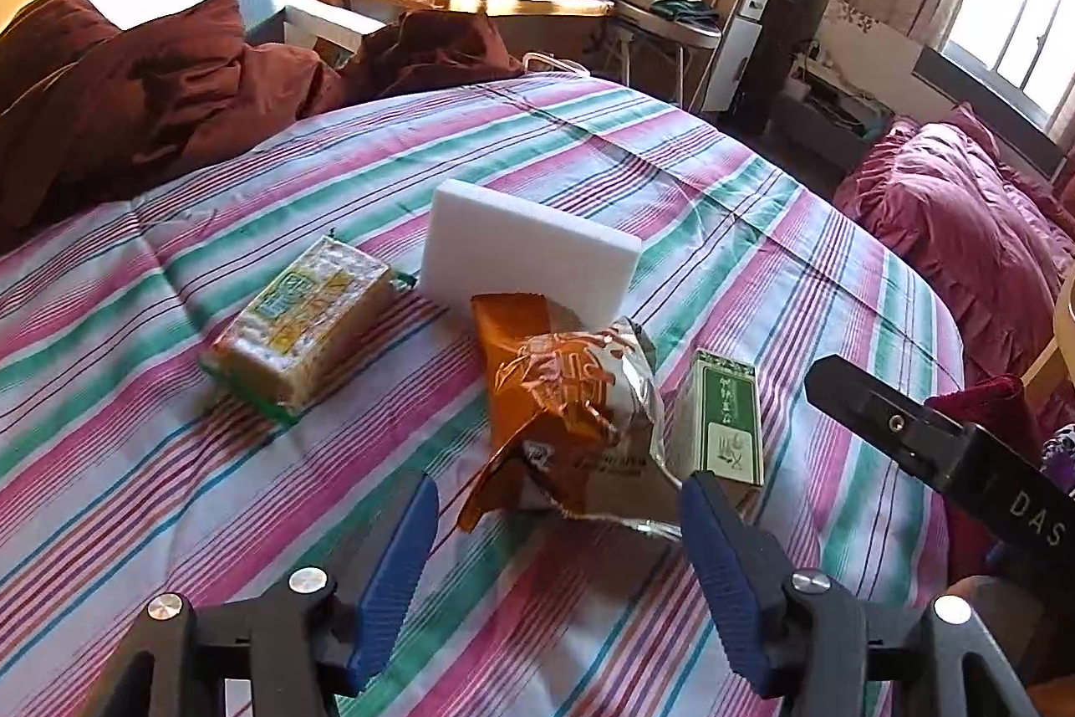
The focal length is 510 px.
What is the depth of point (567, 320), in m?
0.230
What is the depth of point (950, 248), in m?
0.658
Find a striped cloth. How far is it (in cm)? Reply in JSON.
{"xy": [557, 692], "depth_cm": 13.7}
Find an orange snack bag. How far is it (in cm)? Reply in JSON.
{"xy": [575, 401], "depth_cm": 15.6}
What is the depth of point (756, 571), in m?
0.077
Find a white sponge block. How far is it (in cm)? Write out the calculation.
Position in the image: (486, 243)
Edge pixels: (426, 239), (625, 296)
Size in the image = sqrt((625 - 426)**2 + (296 - 239)**2) = 207 px
True size ~ 9.4 cm
Distance = focal length * true size / size in the image = 510 * 9.4 / 207 = 23.2 cm
